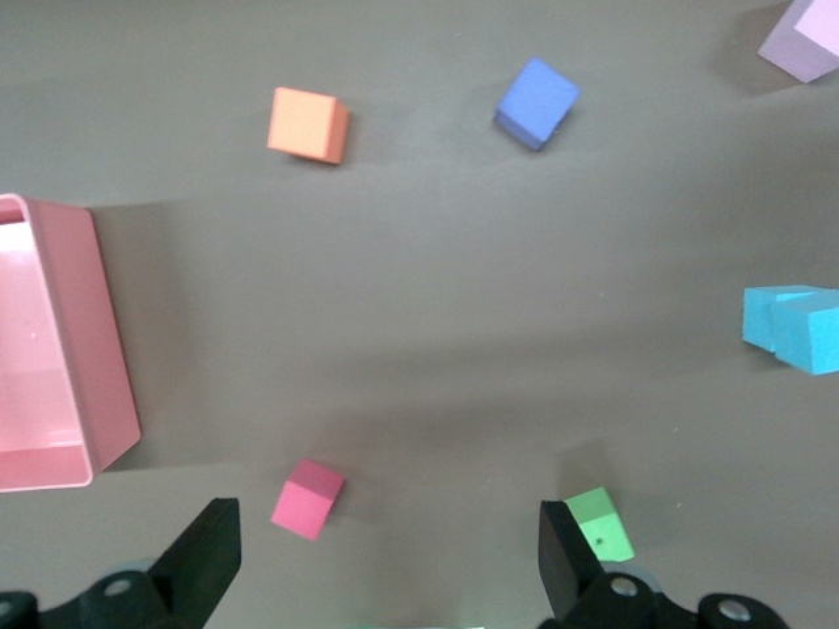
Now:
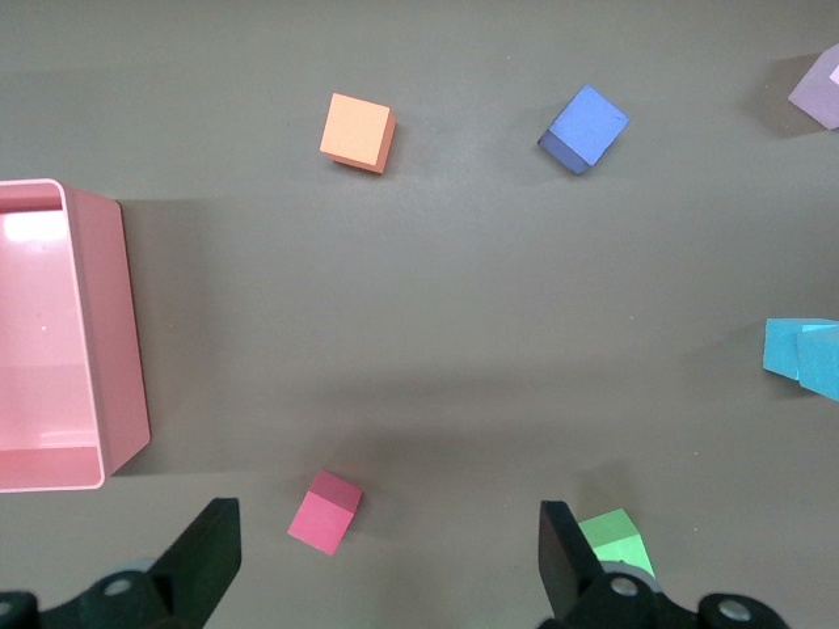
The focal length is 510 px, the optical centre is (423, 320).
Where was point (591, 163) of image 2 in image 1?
[544, 138]
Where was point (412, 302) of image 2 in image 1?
[378, 290]
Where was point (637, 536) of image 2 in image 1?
[616, 514]
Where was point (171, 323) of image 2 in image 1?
[149, 323]
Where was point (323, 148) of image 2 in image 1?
[271, 144]
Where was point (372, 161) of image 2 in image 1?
[322, 153]
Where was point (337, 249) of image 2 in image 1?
[301, 242]
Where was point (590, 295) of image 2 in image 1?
[558, 274]
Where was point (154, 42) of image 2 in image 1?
[107, 48]
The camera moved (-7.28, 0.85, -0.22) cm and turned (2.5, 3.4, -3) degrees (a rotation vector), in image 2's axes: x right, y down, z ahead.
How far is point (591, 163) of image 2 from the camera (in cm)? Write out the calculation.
Same point in image 1: (544, 138)
Lens distortion: small
With the camera's turn undone = (544, 138) rotated by (-2.5, -3.4, 3) degrees = (519, 170)
Disparity in x = 519 - 591 = -72 px
Pixels from centre = 519 - 423 = 96 px
Depth = (focal length * move right - pixels from centre * move ahead) / disparity = (510 * (-7.28) - 96 * (-0.22)) / (-72) = (-3712.8 - (-21.12)) / (-72) = -3691.68 / (-72) = 51.3 cm
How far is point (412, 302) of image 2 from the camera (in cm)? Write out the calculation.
Same point in image 1: (378, 290)
Lens distortion: small
With the camera's turn undone = (378, 290) rotated by (-2.5, -3.4, 3) degrees = (348, 309)
Disparity in x = 348 - 412 = -64 px
Pixels from centre = 348 - 423 = -75 px
Depth = (focal length * move right - pixels from centre * move ahead) / disparity = (510 * (-7.28) - (-75) * (-0.22)) / (-64) = (-3712.8 - 16.5) / (-64) = -3729.3 / (-64) = 58.3 cm
